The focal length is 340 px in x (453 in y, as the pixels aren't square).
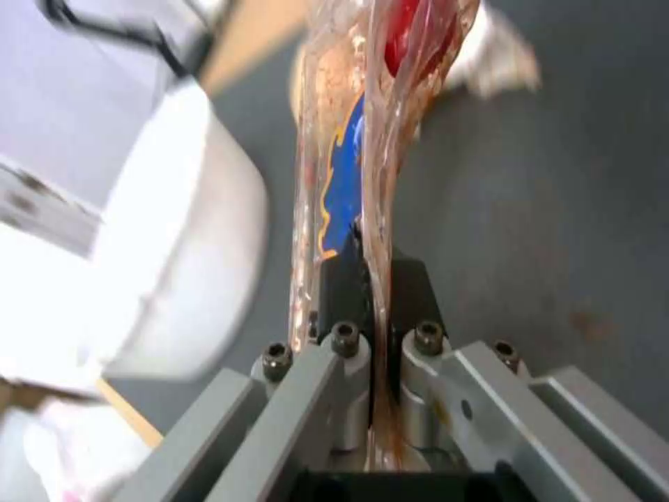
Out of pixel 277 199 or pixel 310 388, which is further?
pixel 277 199

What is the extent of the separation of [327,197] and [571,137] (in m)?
0.135

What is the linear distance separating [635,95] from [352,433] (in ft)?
0.601

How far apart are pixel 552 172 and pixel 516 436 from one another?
0.150 meters

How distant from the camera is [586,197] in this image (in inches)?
6.43

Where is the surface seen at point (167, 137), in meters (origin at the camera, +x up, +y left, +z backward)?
(0.094, 0.183, -0.371)

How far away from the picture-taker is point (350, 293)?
0.110m

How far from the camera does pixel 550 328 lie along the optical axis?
15.7 cm

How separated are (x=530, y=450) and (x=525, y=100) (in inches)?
7.24

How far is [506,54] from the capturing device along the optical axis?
194 millimetres

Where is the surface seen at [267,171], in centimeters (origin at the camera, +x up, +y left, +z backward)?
(6.9, 7.5, -38.3)

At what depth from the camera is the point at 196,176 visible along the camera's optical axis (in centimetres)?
26.3

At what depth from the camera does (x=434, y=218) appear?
0.215 meters

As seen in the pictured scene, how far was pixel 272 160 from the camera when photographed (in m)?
0.388

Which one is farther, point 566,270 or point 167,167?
point 167,167

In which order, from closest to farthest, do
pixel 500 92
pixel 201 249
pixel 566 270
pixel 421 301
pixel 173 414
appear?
pixel 421 301 → pixel 566 270 → pixel 500 92 → pixel 201 249 → pixel 173 414

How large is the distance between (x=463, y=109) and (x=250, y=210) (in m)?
0.189

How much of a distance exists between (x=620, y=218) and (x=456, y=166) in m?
0.088

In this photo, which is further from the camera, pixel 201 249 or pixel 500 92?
pixel 201 249

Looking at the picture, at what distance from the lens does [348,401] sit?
0.090 metres

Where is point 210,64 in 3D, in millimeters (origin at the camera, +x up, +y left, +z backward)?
(297, 262, -712)

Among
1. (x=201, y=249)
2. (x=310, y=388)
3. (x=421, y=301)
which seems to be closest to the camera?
(x=310, y=388)

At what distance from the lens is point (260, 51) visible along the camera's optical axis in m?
0.539
